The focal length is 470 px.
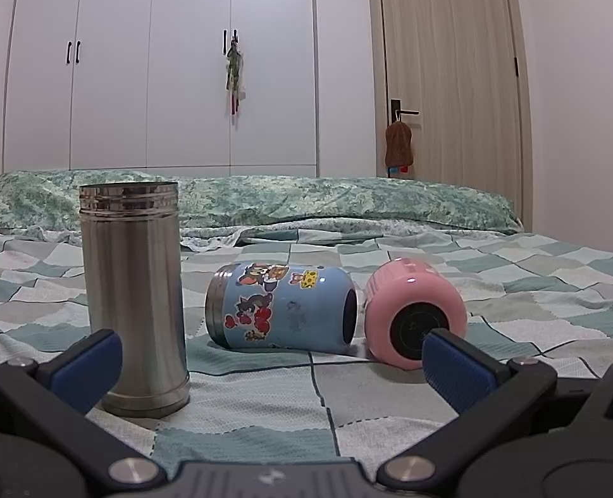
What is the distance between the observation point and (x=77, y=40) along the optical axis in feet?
7.18

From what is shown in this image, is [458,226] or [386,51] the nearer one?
[458,226]

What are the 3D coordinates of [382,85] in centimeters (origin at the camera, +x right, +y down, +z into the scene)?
(40.7, -84.9, 236.3)

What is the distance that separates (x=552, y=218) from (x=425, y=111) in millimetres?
919

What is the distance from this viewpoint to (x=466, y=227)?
120.8cm

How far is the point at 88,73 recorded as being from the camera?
2.22m

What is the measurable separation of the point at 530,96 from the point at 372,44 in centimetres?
98.8

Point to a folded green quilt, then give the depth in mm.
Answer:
[308,200], 1201 mm

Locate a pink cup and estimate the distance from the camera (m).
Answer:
(414,320), 0.353 m

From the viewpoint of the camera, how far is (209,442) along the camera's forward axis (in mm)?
246

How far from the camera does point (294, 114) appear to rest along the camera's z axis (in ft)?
7.69

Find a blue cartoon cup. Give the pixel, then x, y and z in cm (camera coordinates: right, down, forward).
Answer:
[281,307], at (-2.0, 4.8, 38.3)

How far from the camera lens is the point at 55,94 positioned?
2.21m

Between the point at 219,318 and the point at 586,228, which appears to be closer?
the point at 219,318

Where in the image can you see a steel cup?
(135, 295)

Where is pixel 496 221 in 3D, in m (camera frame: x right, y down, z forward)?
(0.537, -0.072, 1.259)

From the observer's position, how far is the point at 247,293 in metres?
0.40

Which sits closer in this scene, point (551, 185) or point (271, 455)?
point (271, 455)

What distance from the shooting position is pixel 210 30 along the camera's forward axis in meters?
2.25

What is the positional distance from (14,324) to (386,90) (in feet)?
7.40

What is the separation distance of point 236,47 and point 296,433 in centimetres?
234.2
